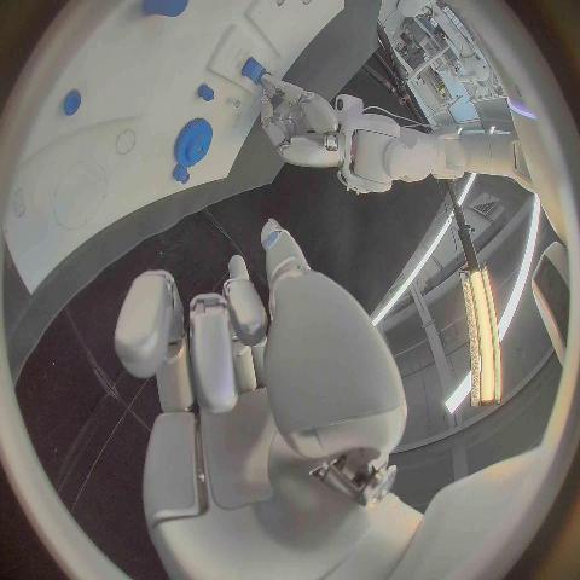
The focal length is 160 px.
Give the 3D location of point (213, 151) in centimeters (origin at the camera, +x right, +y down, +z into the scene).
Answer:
(-12.6, -19.5, 23.4)

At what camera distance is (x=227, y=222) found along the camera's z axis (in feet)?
3.07

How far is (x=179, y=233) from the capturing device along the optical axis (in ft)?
2.28

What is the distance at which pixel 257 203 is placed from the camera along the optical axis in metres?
0.87

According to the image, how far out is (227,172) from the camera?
0.33 m

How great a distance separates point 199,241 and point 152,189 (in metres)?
0.69

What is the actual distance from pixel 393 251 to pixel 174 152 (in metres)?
1.18

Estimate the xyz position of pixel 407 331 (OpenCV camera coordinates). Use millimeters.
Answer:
(2073, 575, 2233)

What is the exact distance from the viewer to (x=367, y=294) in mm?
1135

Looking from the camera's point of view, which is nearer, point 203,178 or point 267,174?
point 203,178

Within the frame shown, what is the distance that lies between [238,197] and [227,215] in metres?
0.12

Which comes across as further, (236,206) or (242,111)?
(236,206)

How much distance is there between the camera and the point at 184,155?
0.17m

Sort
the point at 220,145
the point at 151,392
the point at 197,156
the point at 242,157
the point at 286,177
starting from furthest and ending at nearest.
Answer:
the point at 286,177
the point at 151,392
the point at 242,157
the point at 220,145
the point at 197,156

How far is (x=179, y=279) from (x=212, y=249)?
24.3 centimetres

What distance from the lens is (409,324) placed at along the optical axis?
2.25 m

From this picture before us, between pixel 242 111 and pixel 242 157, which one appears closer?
pixel 242 111

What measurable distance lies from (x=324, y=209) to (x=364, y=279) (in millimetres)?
507

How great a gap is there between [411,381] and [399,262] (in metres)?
1.99

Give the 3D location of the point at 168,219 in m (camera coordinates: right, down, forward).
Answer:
(-0.218, -0.105, 0.250)

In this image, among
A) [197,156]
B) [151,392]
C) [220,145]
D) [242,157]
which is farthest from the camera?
[151,392]

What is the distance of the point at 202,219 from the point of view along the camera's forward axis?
2.700ft

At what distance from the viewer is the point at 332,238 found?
0.94m
